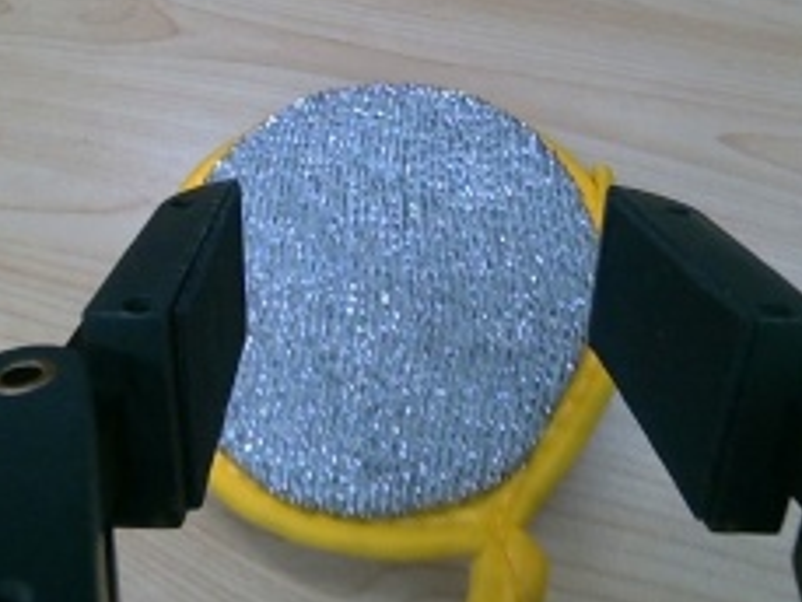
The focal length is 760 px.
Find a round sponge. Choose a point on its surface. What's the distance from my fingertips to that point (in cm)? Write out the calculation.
Where the fingertips would meet: at (419, 261), depth ≈ 11.2 cm
Round sponge: at (411, 306), depth ≈ 17.0 cm
Forward = object depth - fingertip depth = 17.0 - 11.2 = 5.8 cm
Right of the fingertips ≈ 0.3 cm
Down from the fingertips ≈ 1.3 cm
Straight-line distance = sqrt(forward^2 + right^2 + down^2) = sqrt(5.8^2 + 0.3^2 + 1.3^2) = 6.0 cm
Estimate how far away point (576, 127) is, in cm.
21.7
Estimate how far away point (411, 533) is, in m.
0.155
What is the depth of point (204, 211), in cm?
9.4
